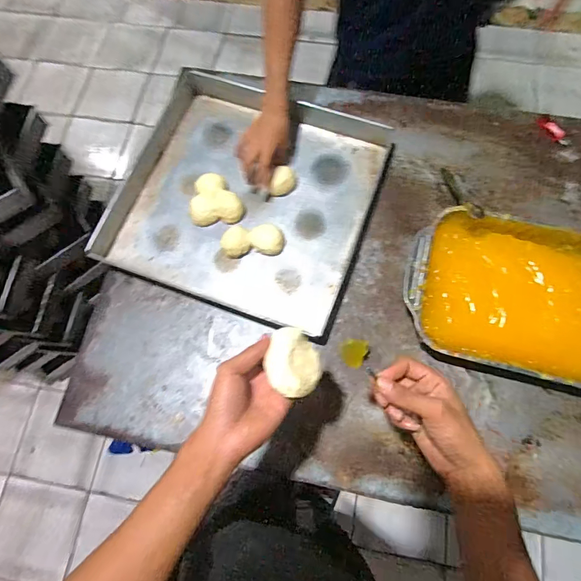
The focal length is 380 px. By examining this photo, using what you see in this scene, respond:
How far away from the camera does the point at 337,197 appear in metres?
0.797

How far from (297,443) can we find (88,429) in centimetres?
37.1

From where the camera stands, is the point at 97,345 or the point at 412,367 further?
the point at 97,345

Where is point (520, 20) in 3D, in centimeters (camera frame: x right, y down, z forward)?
(103.8, -121.8, 172.8)

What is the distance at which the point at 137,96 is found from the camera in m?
1.859

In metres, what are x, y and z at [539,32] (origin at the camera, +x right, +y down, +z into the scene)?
(1.174, -1.217, 1.804)

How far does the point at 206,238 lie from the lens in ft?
2.552

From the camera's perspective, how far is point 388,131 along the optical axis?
807 mm

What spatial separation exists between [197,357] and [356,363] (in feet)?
1.292

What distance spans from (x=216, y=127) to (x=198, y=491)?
0.732m

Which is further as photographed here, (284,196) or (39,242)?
(39,242)

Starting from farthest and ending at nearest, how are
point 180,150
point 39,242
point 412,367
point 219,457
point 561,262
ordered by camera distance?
point 39,242
point 180,150
point 561,262
point 412,367
point 219,457

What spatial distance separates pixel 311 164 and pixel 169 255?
349 mm

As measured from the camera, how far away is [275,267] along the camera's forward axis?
751mm

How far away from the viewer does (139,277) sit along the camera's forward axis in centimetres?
75.0

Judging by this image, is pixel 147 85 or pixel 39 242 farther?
pixel 147 85

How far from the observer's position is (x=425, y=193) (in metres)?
0.778

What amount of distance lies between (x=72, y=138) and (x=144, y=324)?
144.9cm

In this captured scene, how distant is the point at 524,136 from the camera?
81.7cm

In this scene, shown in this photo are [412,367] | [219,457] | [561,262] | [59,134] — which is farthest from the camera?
[59,134]

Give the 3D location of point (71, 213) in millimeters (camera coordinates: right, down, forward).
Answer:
(-598, -211, 1052)

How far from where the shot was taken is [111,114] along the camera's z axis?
1820 mm

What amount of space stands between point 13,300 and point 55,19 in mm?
1811
